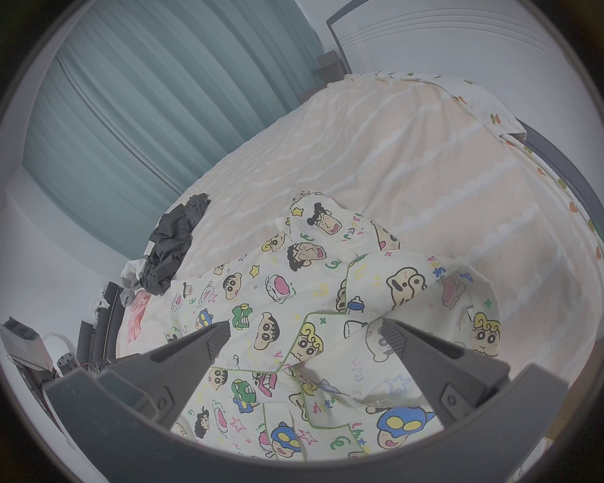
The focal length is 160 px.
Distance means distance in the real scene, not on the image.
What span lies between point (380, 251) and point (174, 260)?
587 millimetres

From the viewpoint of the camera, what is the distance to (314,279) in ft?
0.679

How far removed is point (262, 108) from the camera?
3.422ft

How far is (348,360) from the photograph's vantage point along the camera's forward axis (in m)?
0.149

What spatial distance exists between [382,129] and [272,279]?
31.8 cm

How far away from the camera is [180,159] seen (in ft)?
3.714

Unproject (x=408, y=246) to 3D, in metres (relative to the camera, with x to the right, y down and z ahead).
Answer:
(0.133, 0.006, 0.180)

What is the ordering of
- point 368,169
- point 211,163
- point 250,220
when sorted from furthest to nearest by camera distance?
point 211,163 → point 250,220 → point 368,169

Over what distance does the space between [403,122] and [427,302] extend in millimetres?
274

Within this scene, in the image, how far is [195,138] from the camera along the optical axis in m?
1.053

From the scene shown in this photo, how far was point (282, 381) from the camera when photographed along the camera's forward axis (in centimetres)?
15.4

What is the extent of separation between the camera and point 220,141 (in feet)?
3.749

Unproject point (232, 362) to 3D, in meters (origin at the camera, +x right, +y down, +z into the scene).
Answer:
(-0.105, 0.184, 0.202)

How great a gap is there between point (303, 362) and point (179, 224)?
0.654 metres

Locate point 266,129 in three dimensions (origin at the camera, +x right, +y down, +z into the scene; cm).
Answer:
(-22.1, -70.5, 88.9)

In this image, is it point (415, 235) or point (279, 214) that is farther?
point (279, 214)

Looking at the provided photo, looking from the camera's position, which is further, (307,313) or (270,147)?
(270,147)

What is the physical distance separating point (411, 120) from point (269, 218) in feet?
1.085

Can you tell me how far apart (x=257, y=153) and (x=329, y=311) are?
737mm

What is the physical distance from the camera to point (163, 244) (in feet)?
1.634

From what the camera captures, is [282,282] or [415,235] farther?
[282,282]

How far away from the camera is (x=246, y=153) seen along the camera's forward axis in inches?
30.54

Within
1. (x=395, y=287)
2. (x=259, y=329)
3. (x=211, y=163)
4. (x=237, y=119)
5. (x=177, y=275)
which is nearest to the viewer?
(x=395, y=287)
